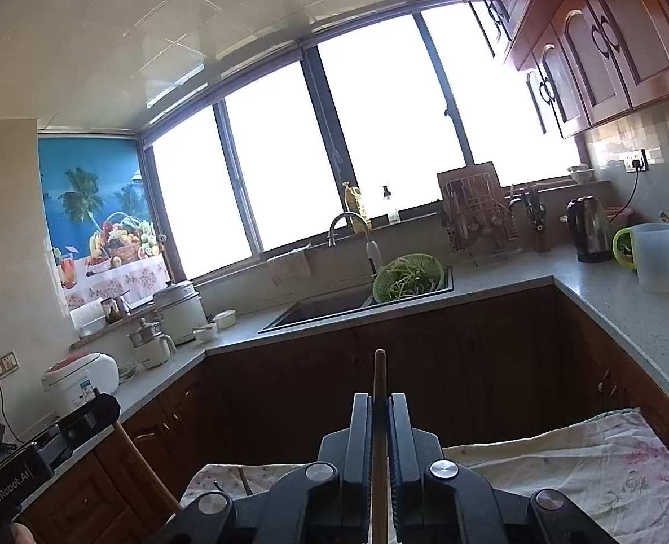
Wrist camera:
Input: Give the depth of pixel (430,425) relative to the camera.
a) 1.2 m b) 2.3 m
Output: a)
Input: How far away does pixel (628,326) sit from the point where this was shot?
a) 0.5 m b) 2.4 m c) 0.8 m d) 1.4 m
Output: a)
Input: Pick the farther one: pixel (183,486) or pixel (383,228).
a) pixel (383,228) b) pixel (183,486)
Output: a)
